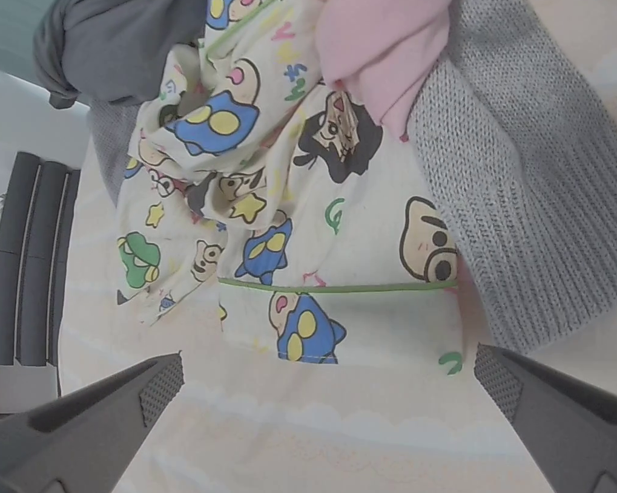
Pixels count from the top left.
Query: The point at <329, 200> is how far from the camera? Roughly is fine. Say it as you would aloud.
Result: eighteen centimetres
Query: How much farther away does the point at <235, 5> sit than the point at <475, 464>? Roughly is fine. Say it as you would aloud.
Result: two centimetres
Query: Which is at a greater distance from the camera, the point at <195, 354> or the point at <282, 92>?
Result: the point at <195, 354>
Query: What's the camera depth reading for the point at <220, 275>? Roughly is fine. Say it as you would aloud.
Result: twenty-one centimetres
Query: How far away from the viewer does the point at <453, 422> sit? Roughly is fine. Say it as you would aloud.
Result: thirteen centimetres
